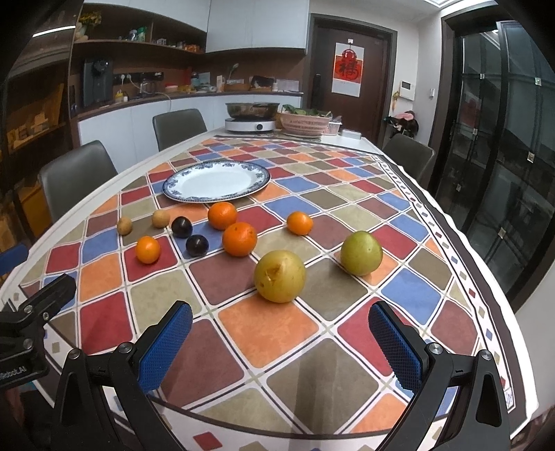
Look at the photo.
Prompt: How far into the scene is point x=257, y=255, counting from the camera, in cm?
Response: 24.6 centimetres

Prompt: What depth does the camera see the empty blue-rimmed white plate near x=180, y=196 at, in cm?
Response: 33.4 centimetres

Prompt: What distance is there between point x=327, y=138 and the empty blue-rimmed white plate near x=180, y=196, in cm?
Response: 81.6 centimetres

